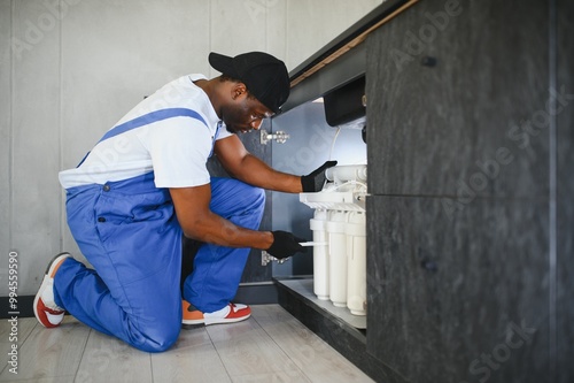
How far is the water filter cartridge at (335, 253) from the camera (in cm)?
160.0
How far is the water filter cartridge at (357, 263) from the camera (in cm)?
147.1
